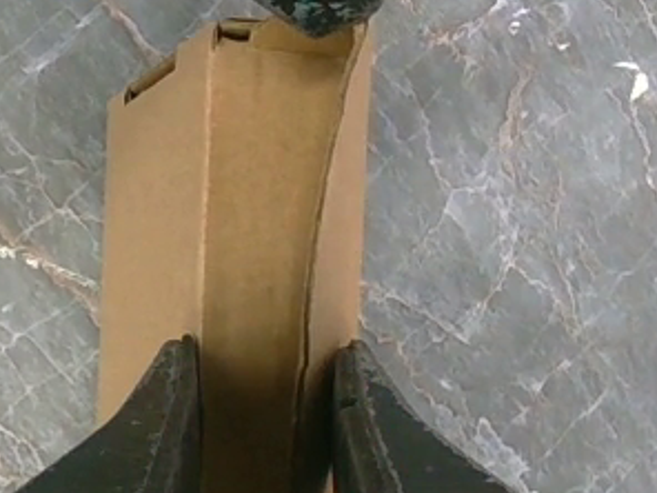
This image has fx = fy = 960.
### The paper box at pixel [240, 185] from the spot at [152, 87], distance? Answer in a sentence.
The 3D distance between the paper box at pixel [240, 185] and the spot at [152, 87] comes to 5.1 cm.

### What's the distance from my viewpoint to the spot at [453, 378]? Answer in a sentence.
The spot at [453, 378] has a depth from the camera of 25.2 cm.

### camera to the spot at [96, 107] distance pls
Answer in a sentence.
The z-distance from the camera to the spot at [96, 107] is 22.0 cm.

